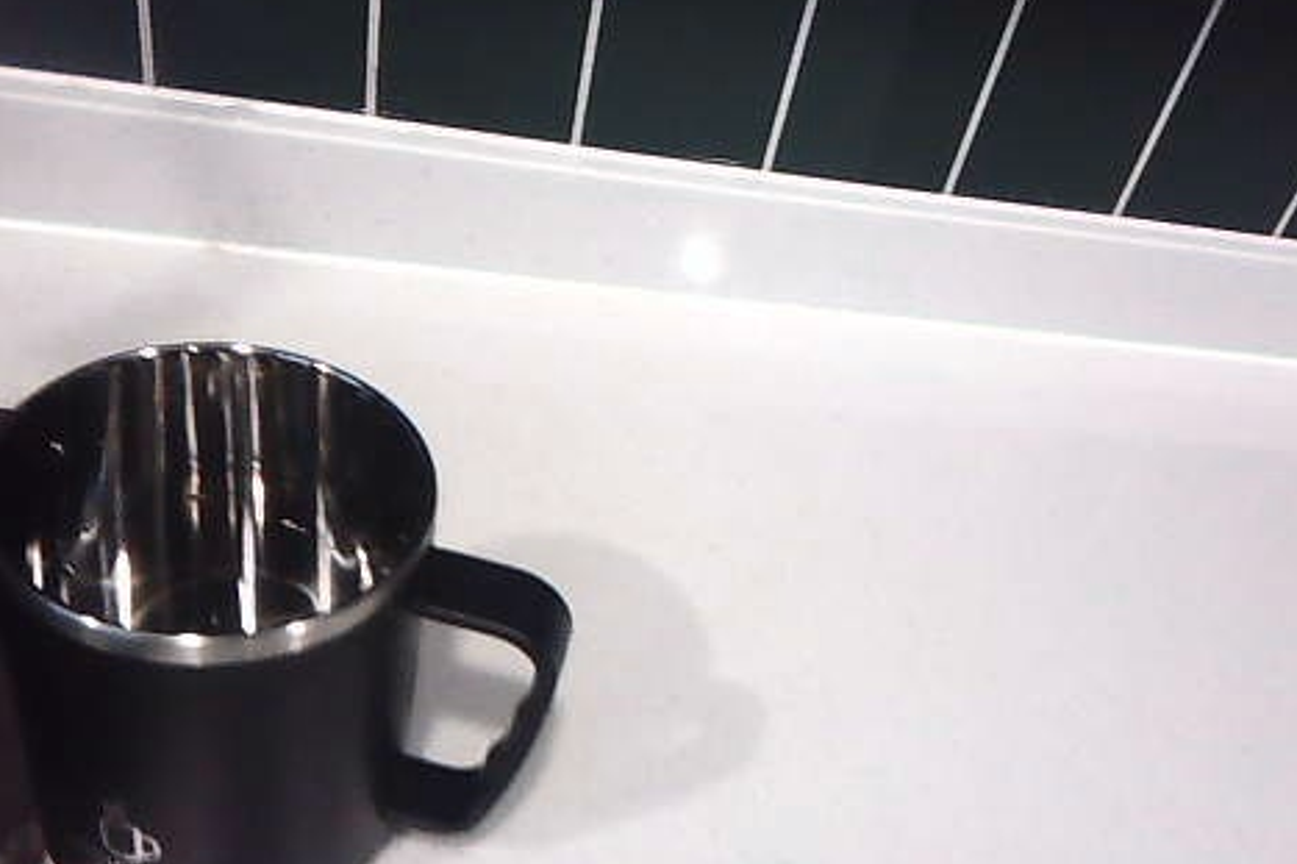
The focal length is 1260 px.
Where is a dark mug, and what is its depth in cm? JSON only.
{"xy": [206, 515], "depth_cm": 28.8}
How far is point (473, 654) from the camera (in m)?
0.37
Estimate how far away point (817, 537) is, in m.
0.43
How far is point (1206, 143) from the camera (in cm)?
51.9
